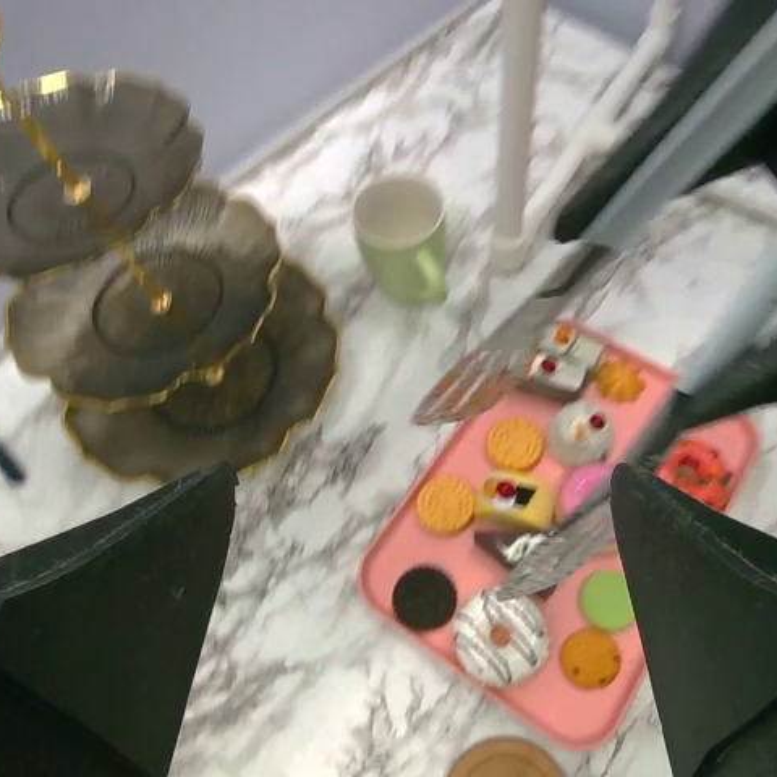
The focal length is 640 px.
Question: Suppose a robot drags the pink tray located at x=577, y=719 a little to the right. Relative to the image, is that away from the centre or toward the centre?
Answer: away from the centre

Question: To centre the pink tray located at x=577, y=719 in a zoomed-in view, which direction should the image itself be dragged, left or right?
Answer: left

